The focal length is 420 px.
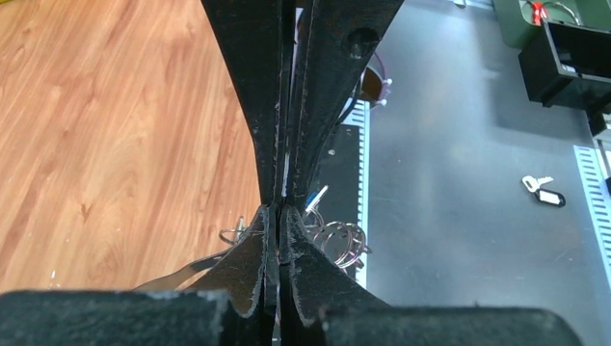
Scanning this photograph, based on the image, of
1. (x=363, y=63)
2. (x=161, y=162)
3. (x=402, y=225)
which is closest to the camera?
(x=363, y=63)

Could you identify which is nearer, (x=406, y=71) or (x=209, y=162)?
(x=209, y=162)

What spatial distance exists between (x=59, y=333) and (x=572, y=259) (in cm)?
67.5

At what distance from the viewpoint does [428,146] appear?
0.613 metres

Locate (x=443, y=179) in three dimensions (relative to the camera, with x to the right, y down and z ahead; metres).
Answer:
(0.192, 0.009, 0.593)

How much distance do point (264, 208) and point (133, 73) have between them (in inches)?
19.83

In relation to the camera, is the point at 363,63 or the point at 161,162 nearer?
the point at 363,63

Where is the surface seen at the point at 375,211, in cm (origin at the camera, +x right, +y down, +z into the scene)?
(8.9, 4.9, 54.4)

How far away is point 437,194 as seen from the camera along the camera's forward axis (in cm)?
57.9

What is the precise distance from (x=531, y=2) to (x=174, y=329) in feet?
3.217

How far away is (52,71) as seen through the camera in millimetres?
534

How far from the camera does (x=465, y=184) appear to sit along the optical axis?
1.960ft

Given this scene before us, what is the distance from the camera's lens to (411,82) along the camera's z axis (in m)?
0.667

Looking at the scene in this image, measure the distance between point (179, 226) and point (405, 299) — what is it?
0.279 meters

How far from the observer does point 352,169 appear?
56.5 centimetres

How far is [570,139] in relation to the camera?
0.686 metres

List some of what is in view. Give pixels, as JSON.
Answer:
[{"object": "blue-capped key", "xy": [319, 197]}]

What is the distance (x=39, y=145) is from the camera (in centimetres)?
48.5
